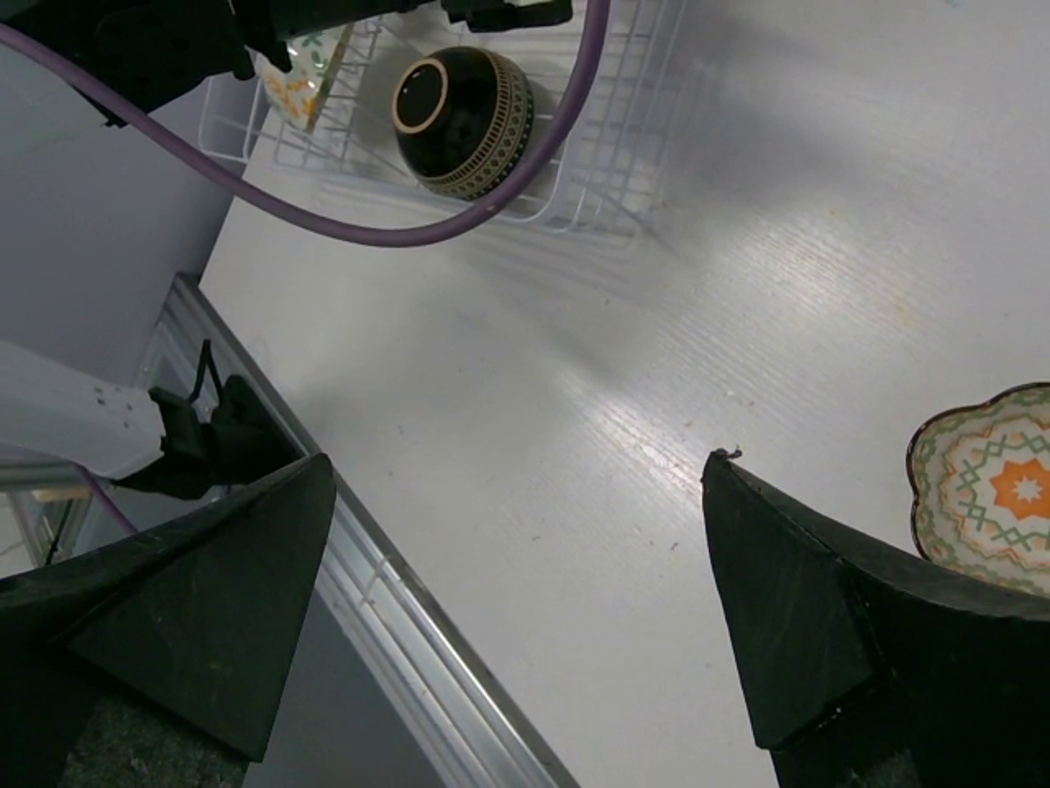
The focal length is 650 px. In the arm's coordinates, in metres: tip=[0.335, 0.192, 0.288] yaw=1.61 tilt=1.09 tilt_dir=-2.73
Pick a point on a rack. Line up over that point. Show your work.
Rack: pixel (596, 187)
Going straight down, the gripper lands at: (807, 460)
Error right in the image ~ -0.137 m
Error up in the image ~ 0.193 m
Image right, in the arm's axes = (cos(yaw), sin(yaw)) = (cos(1.61), sin(1.61)) = (-0.039, 0.999)
Image up, in the arm's axes = (-sin(yaw), cos(yaw)) = (-0.999, -0.039)
Move = error right * image right + error up * image up = -0.137 * (-0.039, 0.999) + 0.193 * (-0.999, -0.039) = (-0.187, -0.144) m
Goal = tip + move = (0.335, 0.192) + (-0.187, -0.144) = (0.148, 0.048) m
Distance to move = sqrt((-0.187)**2 + (-0.144)**2) = 0.236 m
Lined up already (within 0.02 m)? 0.236 >= 0.02, so no
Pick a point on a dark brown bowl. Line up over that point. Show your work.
Dark brown bowl: pixel (461, 99)
Going straight down, the gripper lands at: (807, 460)
Error right in the image ~ -0.192 m
Error up in the image ~ 0.241 m
Image right, in the arm's axes = (cos(yaw), sin(yaw)) = (cos(1.61), sin(1.61)) = (-0.039, 0.999)
Image up, in the arm's axes = (-sin(yaw), cos(yaw)) = (-0.999, -0.039)
Move = error right * image right + error up * image up = -0.192 * (-0.039, 0.999) + 0.241 * (-0.999, -0.039) = (-0.233, -0.201) m
Goal = tip + move = (0.335, 0.192) + (-0.233, -0.201) = (0.102, -0.009) m
Distance to move = sqrt((-0.233)**2 + (-0.201)**2) = 0.308 m
Lined up already (within 0.02 m)? 0.308 >= 0.02, so no
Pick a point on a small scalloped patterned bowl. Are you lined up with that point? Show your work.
Small scalloped patterned bowl: pixel (978, 458)
Going straight down, the gripper lands at: (807, 460)
Error right in the image ~ 0.083 m
Error up in the image ~ 0.001 m
Image right, in the arm's axes = (cos(yaw), sin(yaw)) = (cos(1.61), sin(1.61)) = (-0.039, 0.999)
Image up, in the arm's axes = (-sin(yaw), cos(yaw)) = (-0.999, -0.039)
Move = error right * image right + error up * image up = 0.083 * (-0.039, 0.999) + 0.001 * (-0.999, -0.039) = (-0.004, 0.083) m
Goal = tip + move = (0.335, 0.192) + (-0.004, 0.083) = (0.331, 0.275) m
Distance to move = sqrt((-0.004)**2 + 0.083**2) = 0.083 m
Lined up (within 0.02 m)? 0.083 >= 0.02, so no
